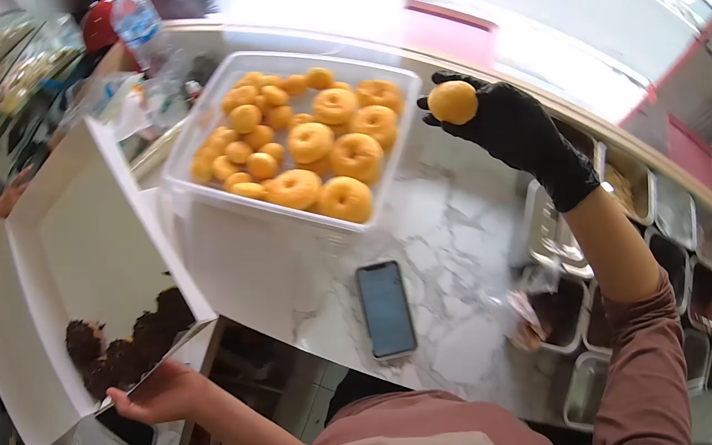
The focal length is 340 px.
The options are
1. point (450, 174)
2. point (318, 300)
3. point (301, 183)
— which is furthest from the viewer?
point (450, 174)

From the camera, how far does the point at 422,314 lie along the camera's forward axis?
20.56 inches

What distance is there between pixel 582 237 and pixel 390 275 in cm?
30.6

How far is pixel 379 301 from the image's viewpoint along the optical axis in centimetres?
51.9

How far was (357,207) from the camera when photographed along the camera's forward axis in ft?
1.502

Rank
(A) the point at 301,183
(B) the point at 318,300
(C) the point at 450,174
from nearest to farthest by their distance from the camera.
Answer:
1. (A) the point at 301,183
2. (B) the point at 318,300
3. (C) the point at 450,174

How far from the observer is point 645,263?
9.81 inches

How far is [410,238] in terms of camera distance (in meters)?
0.566

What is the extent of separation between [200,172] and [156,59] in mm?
405

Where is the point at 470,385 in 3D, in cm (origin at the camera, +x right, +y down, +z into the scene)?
(18.2, 25.7, 48.0)

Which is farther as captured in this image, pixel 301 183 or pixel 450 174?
pixel 450 174

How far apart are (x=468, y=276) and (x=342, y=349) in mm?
237

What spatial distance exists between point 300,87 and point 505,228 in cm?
43.8

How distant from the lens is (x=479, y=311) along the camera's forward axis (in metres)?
0.522

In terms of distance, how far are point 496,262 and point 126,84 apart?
838mm

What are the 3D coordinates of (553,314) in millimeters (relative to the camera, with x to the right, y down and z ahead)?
(342, 154, 505)

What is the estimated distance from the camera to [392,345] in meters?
0.499

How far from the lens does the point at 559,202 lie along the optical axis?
29.4 cm

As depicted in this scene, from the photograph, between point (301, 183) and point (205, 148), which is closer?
point (301, 183)

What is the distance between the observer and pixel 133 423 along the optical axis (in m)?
0.441

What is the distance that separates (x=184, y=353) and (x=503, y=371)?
54.3 cm

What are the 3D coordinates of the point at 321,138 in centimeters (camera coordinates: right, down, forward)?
(-5.1, -12.7, 50.3)
